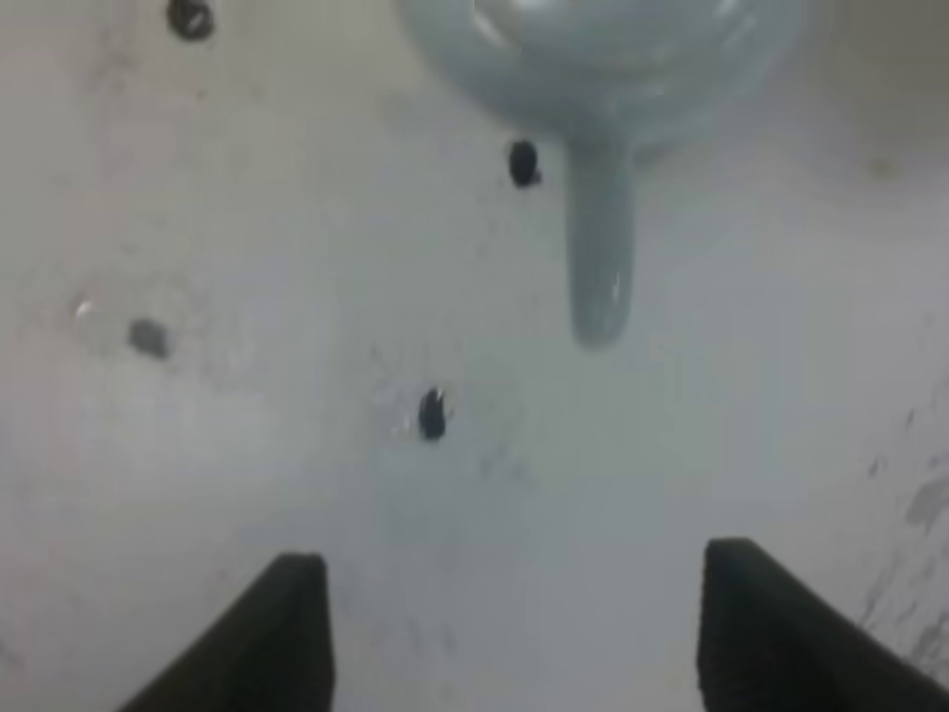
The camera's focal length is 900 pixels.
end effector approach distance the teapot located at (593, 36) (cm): 11
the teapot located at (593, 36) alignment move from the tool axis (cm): 3 to the right / 6 up
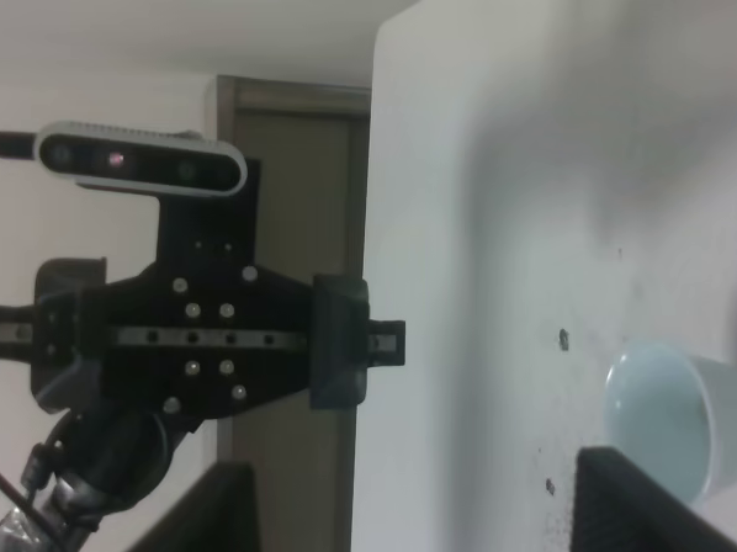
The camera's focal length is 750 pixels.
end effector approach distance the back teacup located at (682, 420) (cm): 12
